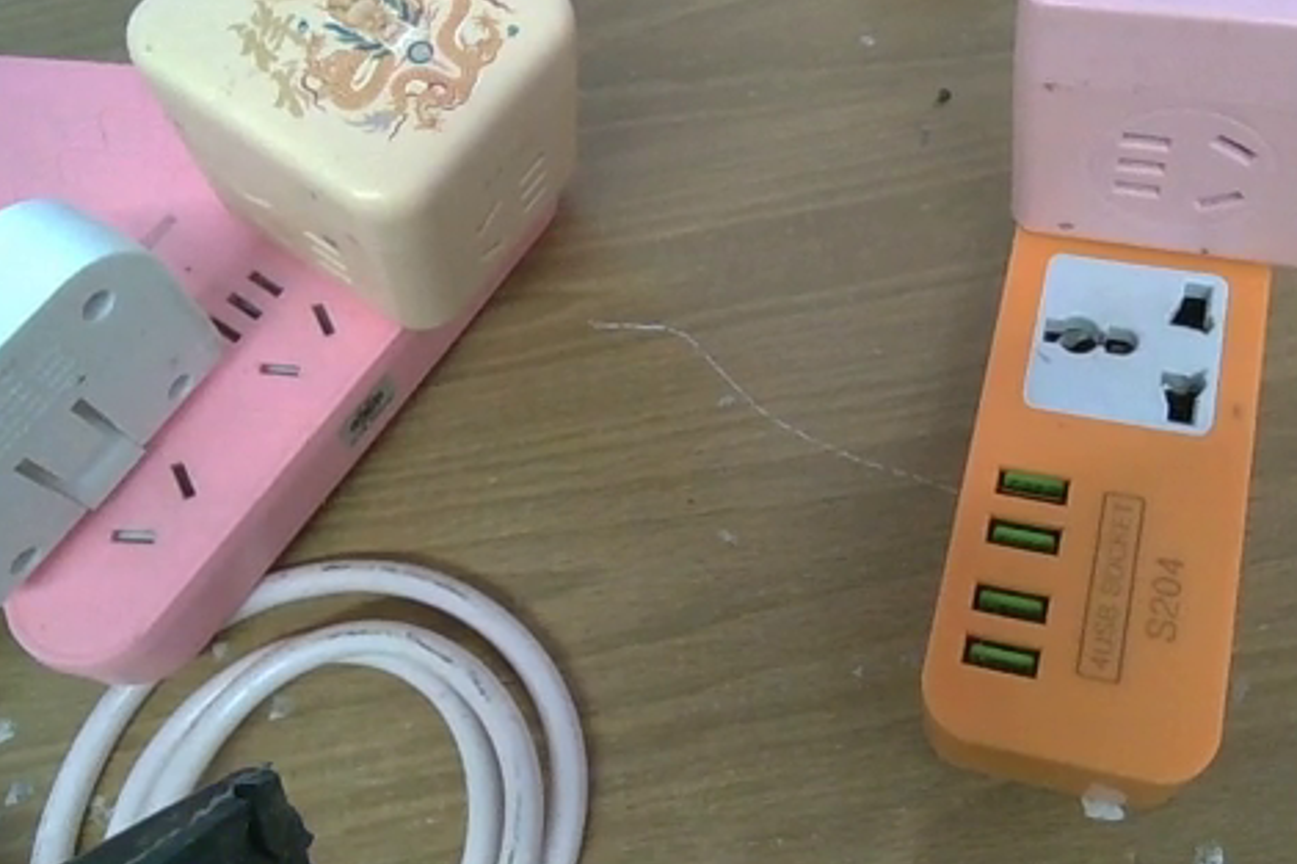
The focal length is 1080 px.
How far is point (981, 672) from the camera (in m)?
0.18
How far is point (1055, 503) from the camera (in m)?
0.19
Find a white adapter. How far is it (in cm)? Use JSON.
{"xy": [64, 343], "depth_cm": 16.7}
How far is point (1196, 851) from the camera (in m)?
0.19
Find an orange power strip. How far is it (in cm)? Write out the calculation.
Position in the image: (1088, 603)
Endpoints: (962, 502), (1243, 543)
Span in the image = sqrt((1243 - 962)^2 + (543 - 502)^2) = 284 px
Physical span: about 4.8 cm
Depth = focal length * physical span / span in the image = 1080 * 4.8 / 284 = 18.3 cm
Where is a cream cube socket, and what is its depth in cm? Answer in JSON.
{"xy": [357, 64], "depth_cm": 17.7}
